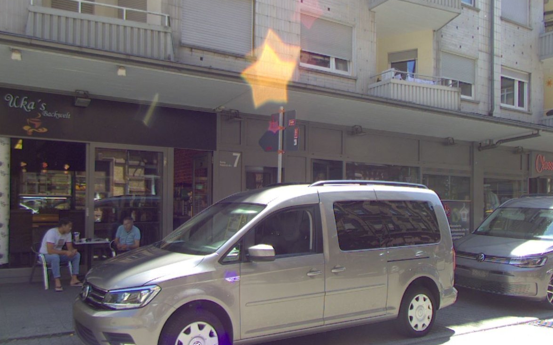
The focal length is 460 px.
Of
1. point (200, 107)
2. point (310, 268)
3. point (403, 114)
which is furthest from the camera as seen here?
point (403, 114)

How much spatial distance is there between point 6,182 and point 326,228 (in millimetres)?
11987

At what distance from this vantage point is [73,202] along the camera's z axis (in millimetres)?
11899

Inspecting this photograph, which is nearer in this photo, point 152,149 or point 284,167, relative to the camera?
point 152,149

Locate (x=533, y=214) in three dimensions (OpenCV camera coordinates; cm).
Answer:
(508, 81, 945)

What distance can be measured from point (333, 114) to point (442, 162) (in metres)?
4.86

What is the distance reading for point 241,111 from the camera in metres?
10.6

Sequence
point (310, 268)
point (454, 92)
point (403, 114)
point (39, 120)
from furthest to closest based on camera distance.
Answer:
point (454, 92) > point (403, 114) > point (39, 120) > point (310, 268)

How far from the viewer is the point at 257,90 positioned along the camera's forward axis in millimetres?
9150

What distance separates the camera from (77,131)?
338 inches

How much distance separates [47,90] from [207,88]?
2.95 meters

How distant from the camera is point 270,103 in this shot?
33.0ft

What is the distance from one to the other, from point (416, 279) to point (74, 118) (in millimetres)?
6634

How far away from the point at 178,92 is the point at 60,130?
229 cm

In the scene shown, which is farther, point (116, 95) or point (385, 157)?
point (385, 157)

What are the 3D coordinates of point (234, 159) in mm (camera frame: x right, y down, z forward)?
(-965, -267, 10464)

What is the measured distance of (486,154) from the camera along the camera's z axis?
50.8ft

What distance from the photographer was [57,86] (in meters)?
8.41

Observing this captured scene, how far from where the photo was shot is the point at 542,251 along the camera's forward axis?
7793 mm

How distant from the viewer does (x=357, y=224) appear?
5223 millimetres

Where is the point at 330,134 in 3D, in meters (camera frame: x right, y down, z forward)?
(1.35, -0.93, 12.04)

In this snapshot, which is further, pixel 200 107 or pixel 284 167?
pixel 284 167

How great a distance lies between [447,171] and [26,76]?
38.7 feet
